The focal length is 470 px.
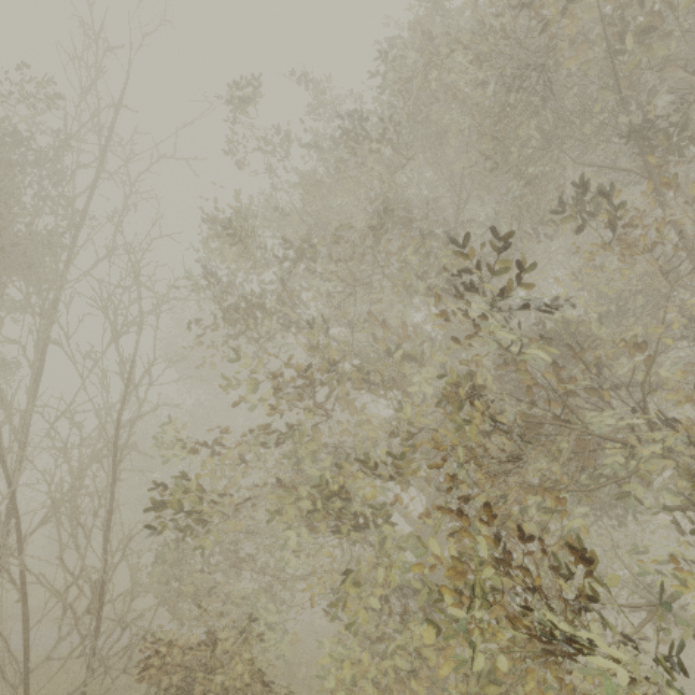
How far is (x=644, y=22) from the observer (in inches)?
196

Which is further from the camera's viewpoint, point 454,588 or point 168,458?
point 168,458

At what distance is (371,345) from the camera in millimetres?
8642

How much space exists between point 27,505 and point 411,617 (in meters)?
20.9

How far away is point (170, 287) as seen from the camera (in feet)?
29.8

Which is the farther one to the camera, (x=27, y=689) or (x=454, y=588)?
(x=27, y=689)

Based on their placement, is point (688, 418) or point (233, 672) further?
point (233, 672)

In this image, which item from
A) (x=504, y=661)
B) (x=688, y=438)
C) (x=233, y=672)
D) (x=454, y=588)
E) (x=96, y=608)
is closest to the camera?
(x=504, y=661)

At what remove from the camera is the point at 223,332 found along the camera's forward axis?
21752mm

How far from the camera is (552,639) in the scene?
9.49ft

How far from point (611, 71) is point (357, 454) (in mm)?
5826

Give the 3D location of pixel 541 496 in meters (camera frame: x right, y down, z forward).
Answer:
(2.14, 1.67, 5.12)

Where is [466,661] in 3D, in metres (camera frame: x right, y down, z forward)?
(0.87, 2.31, 3.33)

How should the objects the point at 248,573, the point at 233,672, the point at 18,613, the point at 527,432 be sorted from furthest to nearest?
the point at 248,573, the point at 18,613, the point at 233,672, the point at 527,432

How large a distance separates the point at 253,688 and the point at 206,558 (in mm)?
2930

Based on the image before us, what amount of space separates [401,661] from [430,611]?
180 cm

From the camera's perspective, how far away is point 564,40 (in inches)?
202

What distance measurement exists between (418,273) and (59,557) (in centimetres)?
704

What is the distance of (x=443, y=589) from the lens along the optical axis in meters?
3.58

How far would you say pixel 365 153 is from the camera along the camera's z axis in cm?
834

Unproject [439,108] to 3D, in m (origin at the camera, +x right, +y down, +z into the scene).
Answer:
(1.55, -4.01, 8.15)

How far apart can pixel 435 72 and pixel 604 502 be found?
298 inches

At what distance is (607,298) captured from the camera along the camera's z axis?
26.8 feet
